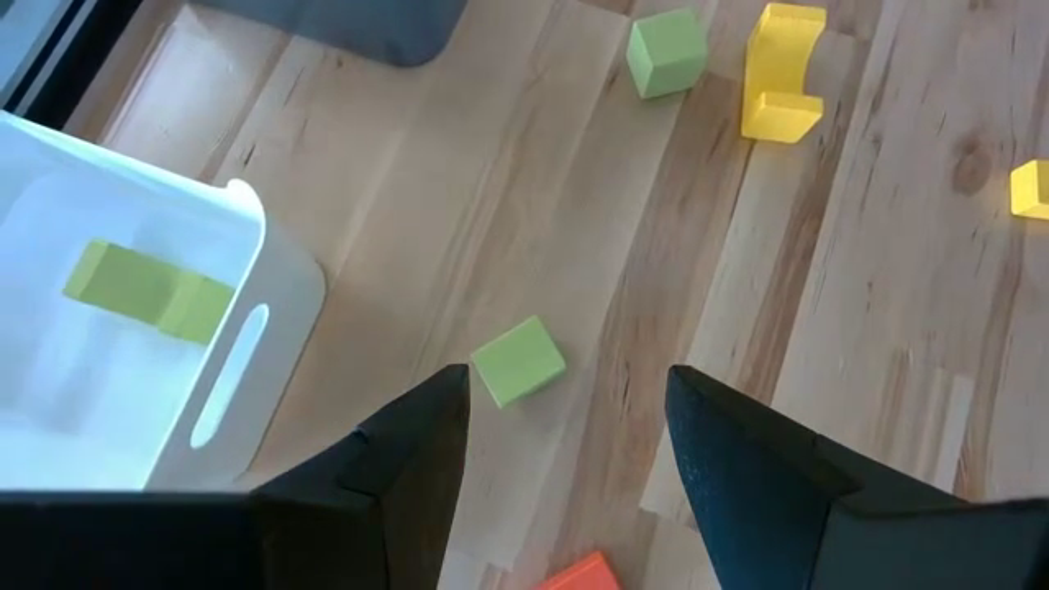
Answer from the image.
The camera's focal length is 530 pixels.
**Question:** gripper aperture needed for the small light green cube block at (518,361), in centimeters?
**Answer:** 3.6

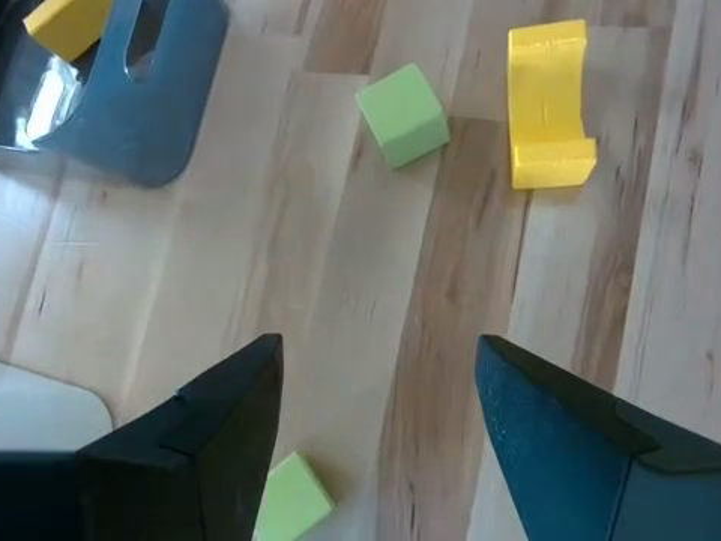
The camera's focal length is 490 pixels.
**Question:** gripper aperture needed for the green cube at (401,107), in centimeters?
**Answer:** 3.0

